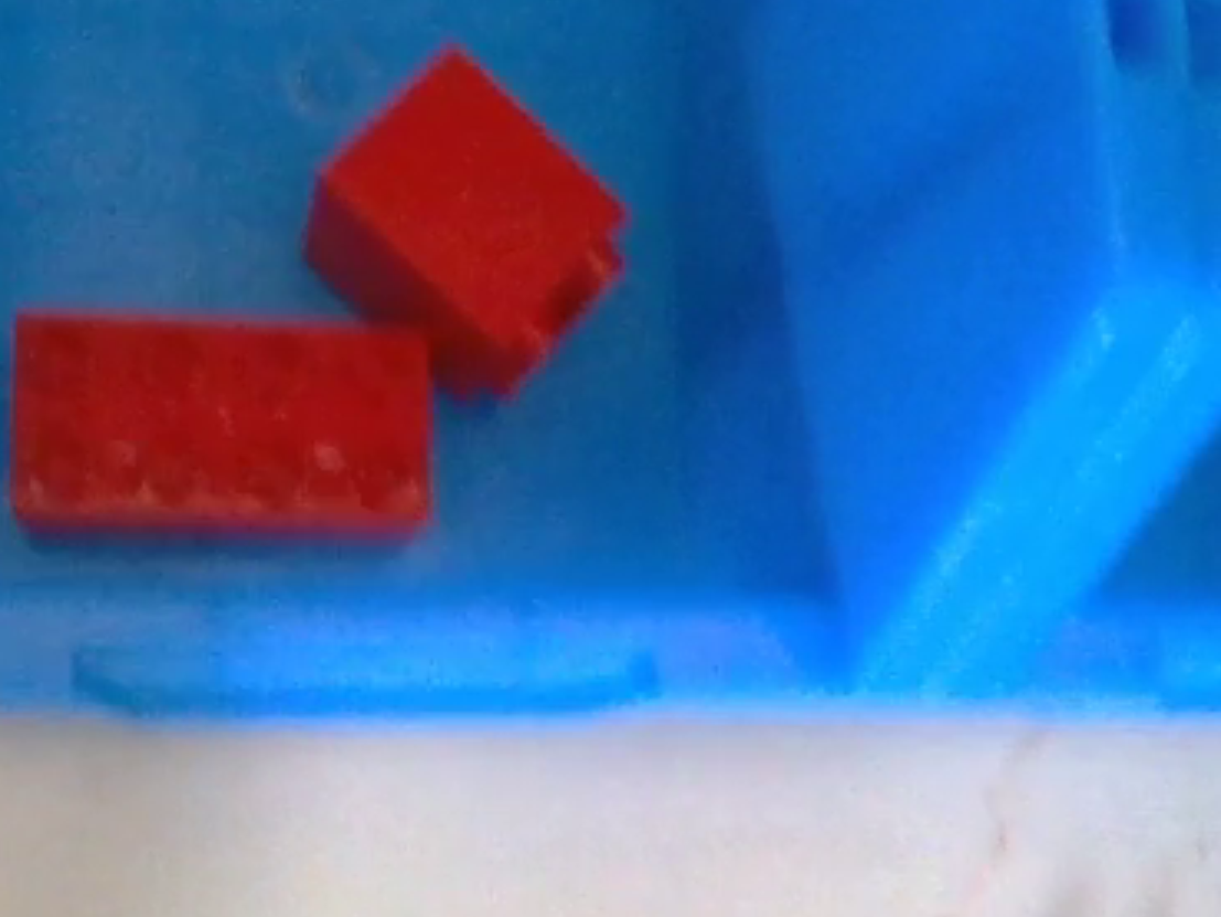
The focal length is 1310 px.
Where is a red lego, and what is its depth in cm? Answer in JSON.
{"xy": [458, 223], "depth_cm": 19.6}
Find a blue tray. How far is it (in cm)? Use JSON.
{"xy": [1040, 355], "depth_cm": 13.6}
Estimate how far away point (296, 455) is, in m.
0.20
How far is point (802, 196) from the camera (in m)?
0.19
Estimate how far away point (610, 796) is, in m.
0.23
